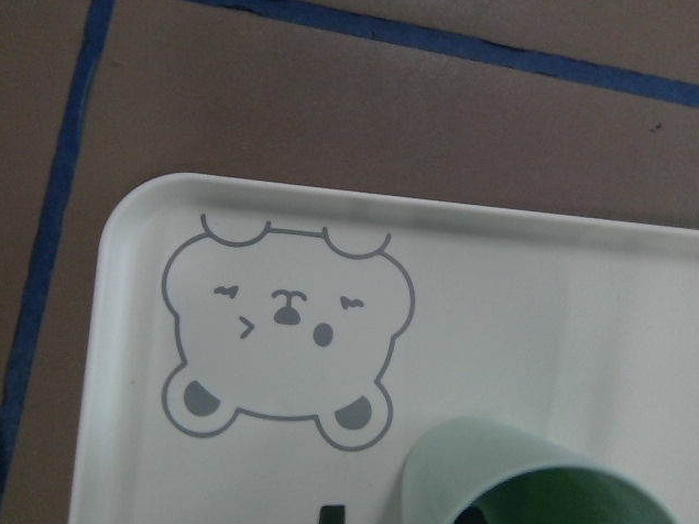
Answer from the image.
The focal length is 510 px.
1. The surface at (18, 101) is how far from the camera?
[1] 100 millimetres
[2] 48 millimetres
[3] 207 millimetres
3
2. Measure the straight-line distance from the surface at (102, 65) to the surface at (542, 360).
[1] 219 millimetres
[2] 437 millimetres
1
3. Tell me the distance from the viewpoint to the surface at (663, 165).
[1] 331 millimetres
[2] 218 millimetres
2
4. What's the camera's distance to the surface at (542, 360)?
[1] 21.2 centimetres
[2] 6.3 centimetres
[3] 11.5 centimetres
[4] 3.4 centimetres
1
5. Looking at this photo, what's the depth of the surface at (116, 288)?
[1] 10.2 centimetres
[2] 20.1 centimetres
2
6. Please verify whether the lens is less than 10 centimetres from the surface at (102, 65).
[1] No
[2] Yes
1
